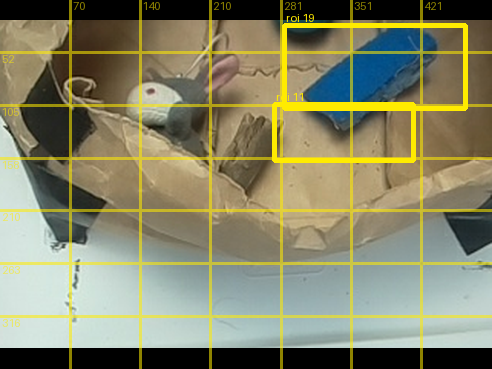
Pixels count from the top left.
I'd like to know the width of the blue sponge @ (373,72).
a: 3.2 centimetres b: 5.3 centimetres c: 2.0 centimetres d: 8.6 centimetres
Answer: a: 3.2 centimetres
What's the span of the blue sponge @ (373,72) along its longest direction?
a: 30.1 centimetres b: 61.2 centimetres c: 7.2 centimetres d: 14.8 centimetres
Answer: c: 7.2 centimetres
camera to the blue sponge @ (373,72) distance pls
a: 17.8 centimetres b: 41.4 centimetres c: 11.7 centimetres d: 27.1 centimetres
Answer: d: 27.1 centimetres
